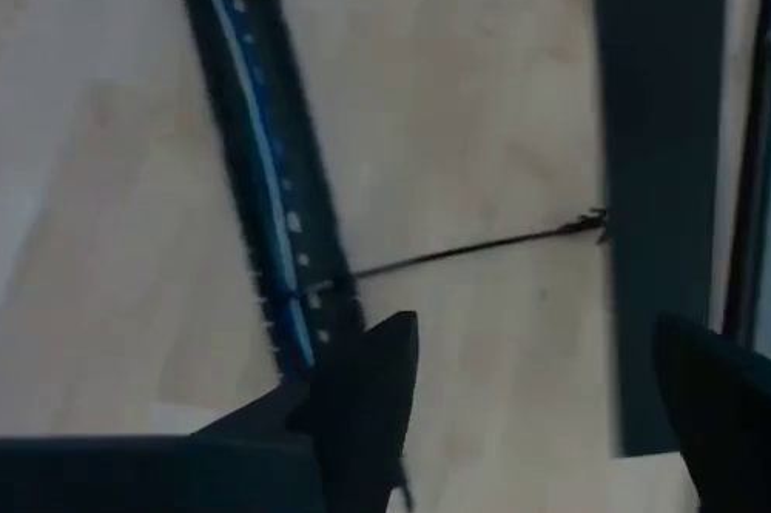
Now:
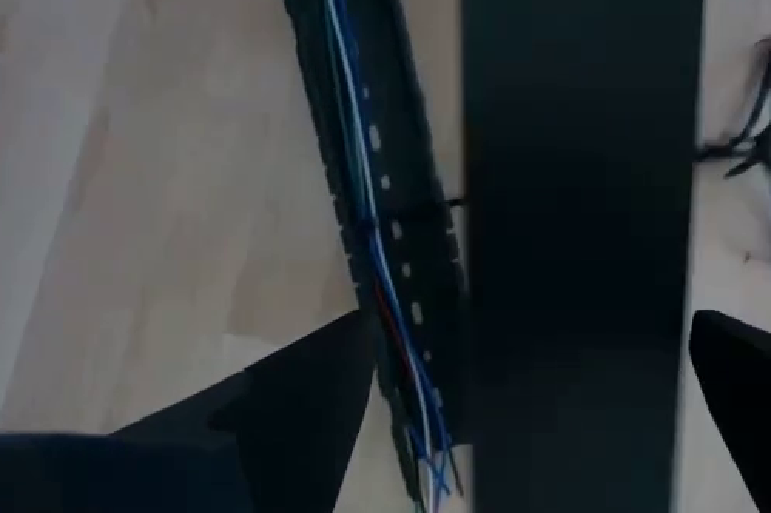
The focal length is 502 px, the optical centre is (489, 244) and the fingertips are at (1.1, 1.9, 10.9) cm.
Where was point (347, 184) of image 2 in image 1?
[268, 263]
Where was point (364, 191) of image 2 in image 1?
[283, 270]
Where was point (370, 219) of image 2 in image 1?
[290, 292]
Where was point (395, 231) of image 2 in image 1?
[313, 302]
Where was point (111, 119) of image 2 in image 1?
[55, 214]
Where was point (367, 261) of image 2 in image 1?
[287, 328]
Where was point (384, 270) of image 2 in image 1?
[303, 335]
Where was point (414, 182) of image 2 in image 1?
[325, 260]
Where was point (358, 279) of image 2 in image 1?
[278, 344]
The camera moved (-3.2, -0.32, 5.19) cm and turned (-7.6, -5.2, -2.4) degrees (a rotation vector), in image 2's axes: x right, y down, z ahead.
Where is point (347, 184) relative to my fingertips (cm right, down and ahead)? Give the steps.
In image 1: (268, 263)
Lens distortion: small
Corrected for the turn = (268, 263) rotated by (7.6, 5.2, 2.4) degrees = (320, 189)
Shift in x = 320 - 347 = -27 px
Pixels from centre = 320 - 489 = -169 px
Depth = (focal length * move right - pixels from centre * move ahead) / shift = (502 * (-3.2) - (-169) * 5.19) / (-27) = (-1606.4 - (-877.11)) / (-27) = -729.29 / (-27) = 27.0 cm
Right of the camera = (x - centre x) * depth / focal length = (347 - 489) * 27.0 / 502 = -7.6 cm
Down from the camera = (y - centre y) * depth / focal length = (184 - 244) * 27.0 / 502 = -3.2 cm
Offset = (right, down, depth) - fingertips = (-7.6, -3.2, 27.0) - (1.1, 1.9, 10.9) = (-8.7, -5.1, 16.1) cm
Between the fingers? no
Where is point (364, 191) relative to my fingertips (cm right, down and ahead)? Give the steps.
In image 1: (283, 270)
Lens distortion: small
Corrected for the turn = (283, 270) rotated by (7.6, 5.2, 2.4) degrees = (334, 196)
Shift in x = 334 - 364 = -30 px
Pixels from centre = 334 - 489 = -155 px
Depth = (focal length * move right - pixels from centre * move ahead) / shift = (502 * (-3.2) - (-155) * 5.19) / (-30) = (-1606.4 - (-804.45)) / (-30) = -801.95 / (-30) = 26.7 cm
Right of the camera = (x - centre x) * depth / focal length = (364 - 489) * 26.7 / 502 = -6.6 cm
Down from the camera = (y - centre y) * depth / focal length = (191 - 244) * 26.7 / 502 = -2.8 cm
Offset = (right, down, depth) - fingertips = (-6.6, -2.8, 26.7) - (1.1, 1.9, 10.9) = (-7.7, -4.7, 15.8) cm
Between the fingers? no
